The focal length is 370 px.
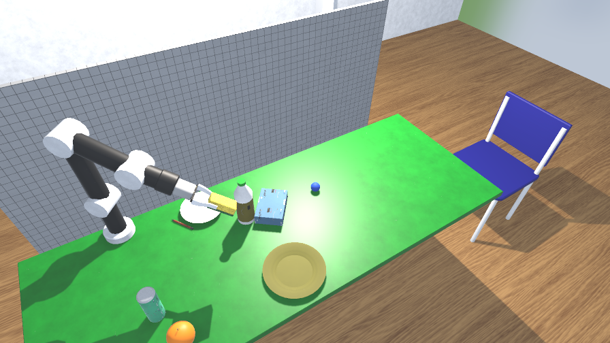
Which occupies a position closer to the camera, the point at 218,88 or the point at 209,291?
the point at 209,291

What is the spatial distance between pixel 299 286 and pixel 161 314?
1.450 ft

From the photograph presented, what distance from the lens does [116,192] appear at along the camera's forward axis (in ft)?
4.17

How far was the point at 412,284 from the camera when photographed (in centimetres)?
229.4

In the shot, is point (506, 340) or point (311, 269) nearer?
point (311, 269)

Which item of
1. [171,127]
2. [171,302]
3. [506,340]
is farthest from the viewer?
[506,340]

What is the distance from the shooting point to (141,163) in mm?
1070

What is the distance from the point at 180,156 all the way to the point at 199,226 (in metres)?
0.40

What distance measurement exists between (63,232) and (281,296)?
3.406 feet

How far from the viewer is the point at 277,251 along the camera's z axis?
132.9 cm

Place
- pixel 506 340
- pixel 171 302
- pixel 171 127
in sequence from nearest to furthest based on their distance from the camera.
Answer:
pixel 171 302, pixel 171 127, pixel 506 340

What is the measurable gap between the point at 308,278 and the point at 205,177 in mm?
825

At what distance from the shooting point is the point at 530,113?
2.27 meters

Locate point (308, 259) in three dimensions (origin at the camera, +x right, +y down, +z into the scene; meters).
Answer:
(0.013, 0.314, 1.317)

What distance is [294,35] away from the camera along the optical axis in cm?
160.1

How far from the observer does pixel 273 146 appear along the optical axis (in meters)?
1.95

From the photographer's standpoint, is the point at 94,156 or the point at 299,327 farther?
the point at 299,327

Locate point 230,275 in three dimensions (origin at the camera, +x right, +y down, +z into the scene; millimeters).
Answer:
(-257, 357, 1273)

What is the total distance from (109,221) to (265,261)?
0.57 m

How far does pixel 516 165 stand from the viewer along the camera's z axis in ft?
7.93

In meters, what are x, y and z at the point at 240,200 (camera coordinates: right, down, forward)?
(-0.232, 0.104, 1.332)

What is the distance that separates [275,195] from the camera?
148.3cm

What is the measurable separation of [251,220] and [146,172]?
0.47m
